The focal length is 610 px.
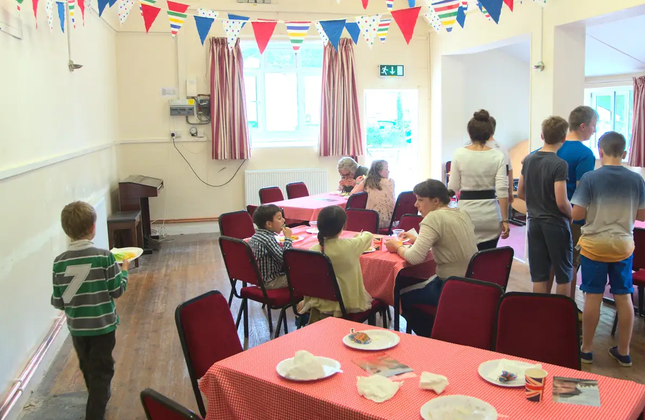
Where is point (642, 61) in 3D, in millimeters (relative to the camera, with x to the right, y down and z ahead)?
(4364, -2027, 8049)

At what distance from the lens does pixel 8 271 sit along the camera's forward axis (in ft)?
12.1

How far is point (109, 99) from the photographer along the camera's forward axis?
26.6 feet

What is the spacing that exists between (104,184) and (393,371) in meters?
5.96

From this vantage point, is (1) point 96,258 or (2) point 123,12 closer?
(1) point 96,258

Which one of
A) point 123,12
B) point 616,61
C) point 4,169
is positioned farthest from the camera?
point 616,61

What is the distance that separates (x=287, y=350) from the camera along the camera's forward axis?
97.9 inches

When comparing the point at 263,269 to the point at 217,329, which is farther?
the point at 263,269

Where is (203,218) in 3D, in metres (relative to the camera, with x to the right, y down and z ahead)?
(-1.81, 0.13, 9.38)

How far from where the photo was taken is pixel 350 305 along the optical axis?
3714 mm

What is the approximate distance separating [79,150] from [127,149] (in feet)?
10.3

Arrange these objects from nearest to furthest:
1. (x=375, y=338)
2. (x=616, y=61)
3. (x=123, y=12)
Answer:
(x=375, y=338) → (x=123, y=12) → (x=616, y=61)

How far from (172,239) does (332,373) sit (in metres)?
7.08

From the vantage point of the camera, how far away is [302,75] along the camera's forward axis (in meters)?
9.54

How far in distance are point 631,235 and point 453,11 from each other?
10.1ft

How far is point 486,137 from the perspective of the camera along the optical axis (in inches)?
170

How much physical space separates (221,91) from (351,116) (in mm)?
1991

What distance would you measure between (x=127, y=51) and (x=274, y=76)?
7.05 ft

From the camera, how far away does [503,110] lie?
970 centimetres

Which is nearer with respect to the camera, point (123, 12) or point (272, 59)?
point (123, 12)

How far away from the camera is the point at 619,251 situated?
368cm

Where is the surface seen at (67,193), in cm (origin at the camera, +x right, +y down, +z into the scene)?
(-218, -14, 532)

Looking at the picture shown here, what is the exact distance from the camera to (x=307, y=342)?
2.57 m
